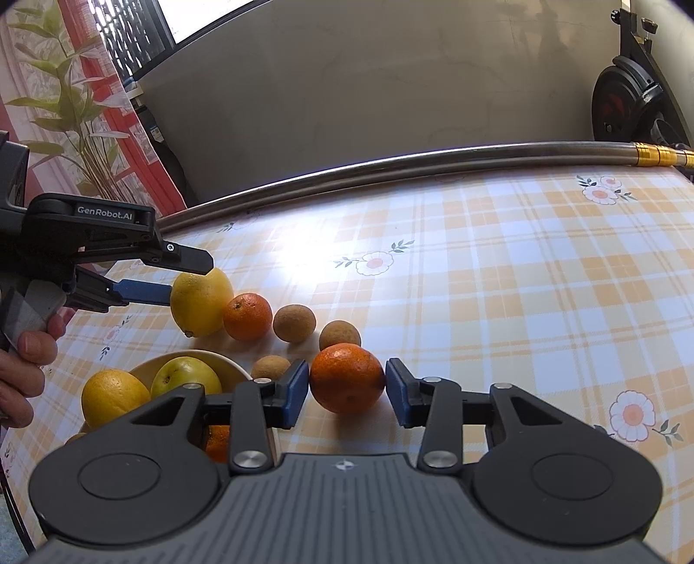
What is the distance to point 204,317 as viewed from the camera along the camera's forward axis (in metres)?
0.23

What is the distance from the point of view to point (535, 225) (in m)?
0.23

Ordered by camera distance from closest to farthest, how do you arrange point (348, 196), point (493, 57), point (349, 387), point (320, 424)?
point (349, 387) < point (320, 424) < point (348, 196) < point (493, 57)

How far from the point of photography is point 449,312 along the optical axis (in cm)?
20.2

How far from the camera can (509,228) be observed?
242 mm

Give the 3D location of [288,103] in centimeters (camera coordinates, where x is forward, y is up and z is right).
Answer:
(121.9, 78.5, -23.9)

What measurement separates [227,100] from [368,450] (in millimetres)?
1535

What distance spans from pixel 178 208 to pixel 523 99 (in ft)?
4.46

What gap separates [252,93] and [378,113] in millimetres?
559

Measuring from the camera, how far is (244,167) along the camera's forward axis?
1476 mm

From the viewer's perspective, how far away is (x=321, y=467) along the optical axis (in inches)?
2.09

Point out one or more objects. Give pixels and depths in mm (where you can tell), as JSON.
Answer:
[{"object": "yellow citrus", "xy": [114, 401], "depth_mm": 162}, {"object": "green apple", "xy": [187, 375]}]

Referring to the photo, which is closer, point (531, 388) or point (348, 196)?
point (531, 388)

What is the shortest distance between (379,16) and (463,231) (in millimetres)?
1159

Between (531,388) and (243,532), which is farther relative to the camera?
(531,388)

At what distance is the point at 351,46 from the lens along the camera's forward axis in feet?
3.30

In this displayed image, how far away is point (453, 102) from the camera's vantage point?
108.4 cm

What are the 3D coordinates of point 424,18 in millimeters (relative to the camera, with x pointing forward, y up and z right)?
(865, 995, 298)
